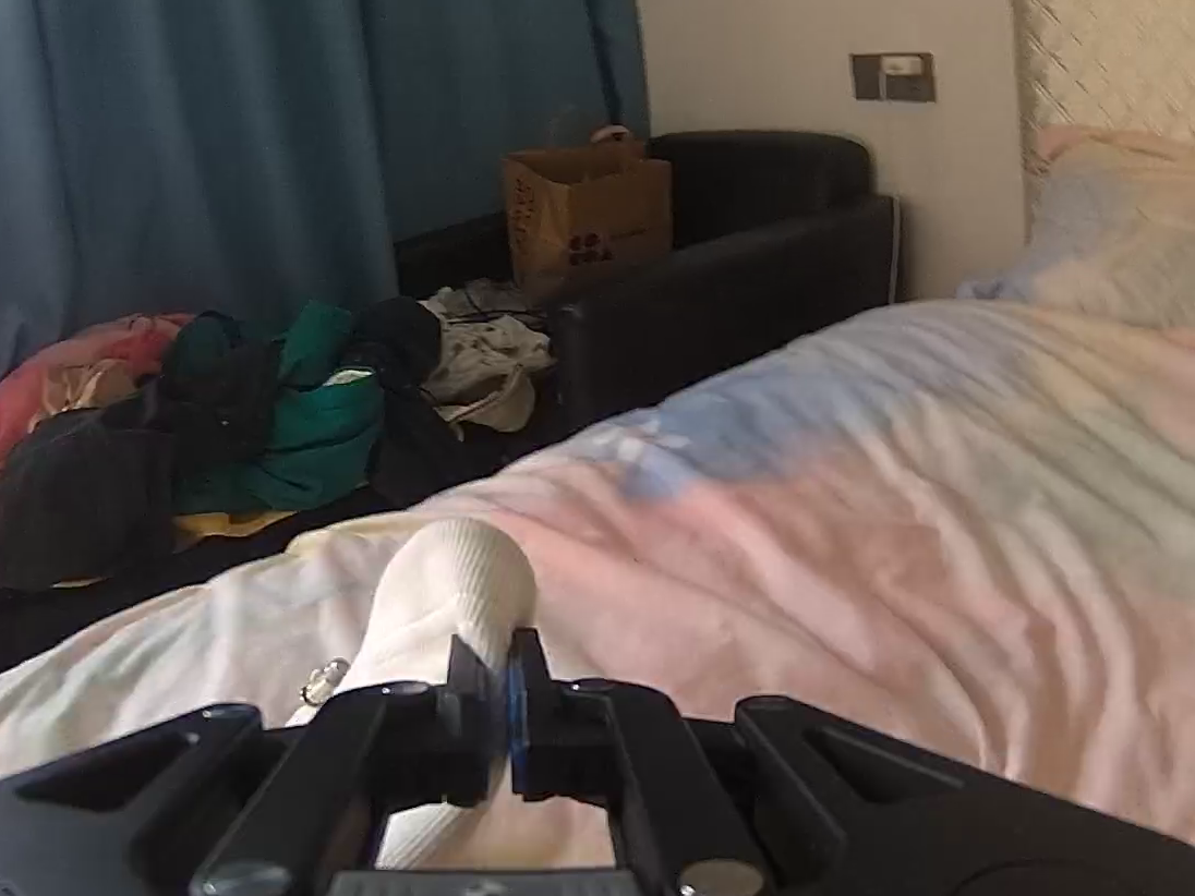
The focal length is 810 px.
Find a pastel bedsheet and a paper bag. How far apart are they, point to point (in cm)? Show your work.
Pastel bedsheet: pixel (1051, 549), depth ~ 38.6 cm
Paper bag: pixel (591, 209), depth ~ 134.8 cm
Gap in the image plane ~ 50.5 cm
Depth gap = 134.8 - 38.6 = 96.2 cm
Straight-line distance = sqrt(gap in the image plane**2 + depth gap**2) = sqrt(50.5**2 + 96.2**2) = 108.6 cm
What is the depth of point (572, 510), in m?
0.493
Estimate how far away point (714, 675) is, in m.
0.354
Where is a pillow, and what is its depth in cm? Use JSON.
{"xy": [1155, 234], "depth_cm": 61.5}
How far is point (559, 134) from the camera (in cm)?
160.3
